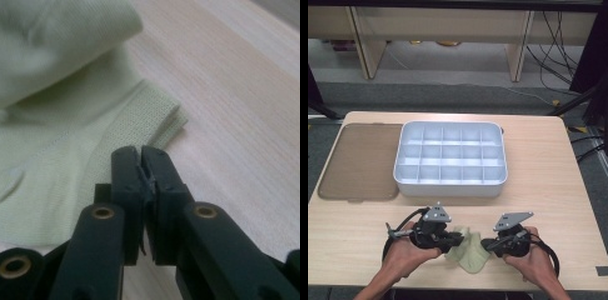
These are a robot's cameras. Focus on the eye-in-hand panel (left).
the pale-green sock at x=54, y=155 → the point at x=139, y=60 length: 71 mm.
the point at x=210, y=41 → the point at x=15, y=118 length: 109 mm.
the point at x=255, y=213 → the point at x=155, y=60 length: 89 mm.
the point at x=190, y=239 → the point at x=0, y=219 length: 76 mm.
